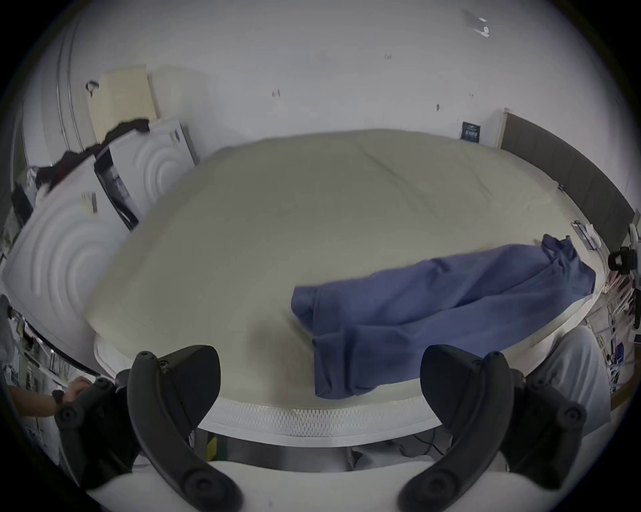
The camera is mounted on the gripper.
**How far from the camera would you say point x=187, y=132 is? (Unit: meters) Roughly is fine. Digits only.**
0.89

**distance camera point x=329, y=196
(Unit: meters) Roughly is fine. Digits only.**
0.39

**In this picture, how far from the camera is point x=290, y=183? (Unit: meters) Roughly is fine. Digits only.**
0.45

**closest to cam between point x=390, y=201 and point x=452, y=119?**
point x=390, y=201

